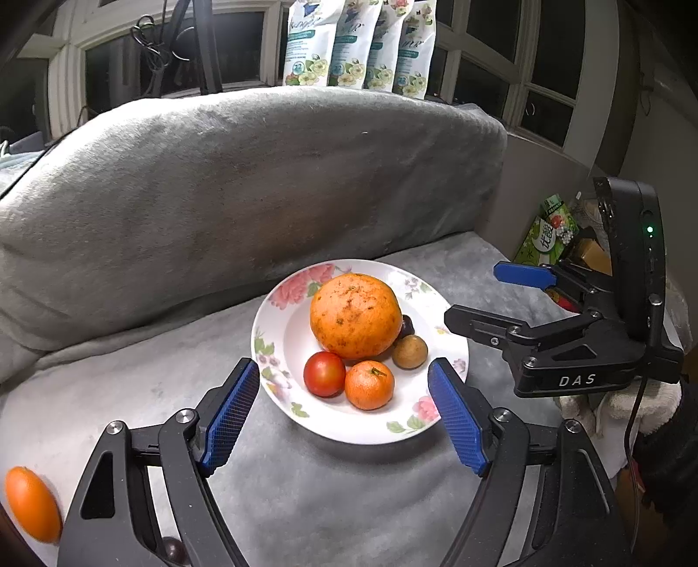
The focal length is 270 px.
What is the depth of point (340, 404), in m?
0.189
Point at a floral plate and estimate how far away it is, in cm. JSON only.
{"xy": [284, 341], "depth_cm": 21.5}
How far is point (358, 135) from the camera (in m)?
0.209
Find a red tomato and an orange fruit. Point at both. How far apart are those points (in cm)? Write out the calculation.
Red tomato: at (323, 373), depth ~ 18.5 cm
Orange fruit: at (369, 382), depth ~ 17.7 cm
Offset in the image plane ~ 3.3 cm
Depth offset = 18.5 - 17.7 = 0.8 cm
Distance = sqrt(offset in the image plane**2 + depth offset**2) = sqrt(3.3**2 + 0.8**2) = 3.4 cm
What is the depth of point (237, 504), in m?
0.129
